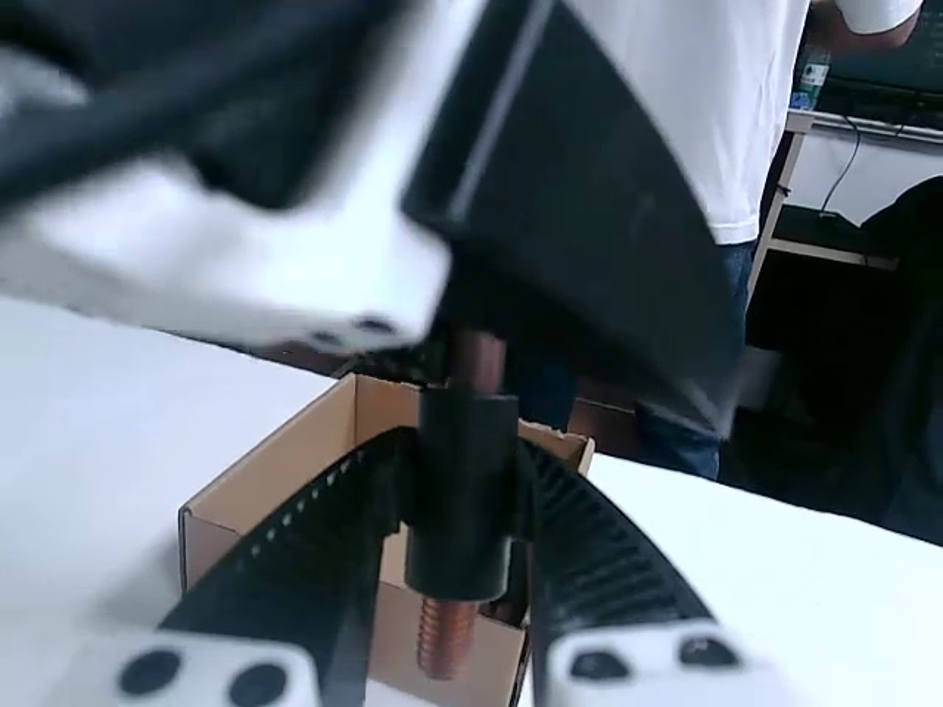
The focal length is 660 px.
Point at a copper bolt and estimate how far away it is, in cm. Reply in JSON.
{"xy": [447, 622], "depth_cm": 13.5}
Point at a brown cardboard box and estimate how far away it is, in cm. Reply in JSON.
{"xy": [361, 405], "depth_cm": 41.7}
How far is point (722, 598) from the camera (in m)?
0.354
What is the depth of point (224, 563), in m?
0.094
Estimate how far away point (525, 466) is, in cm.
12.7
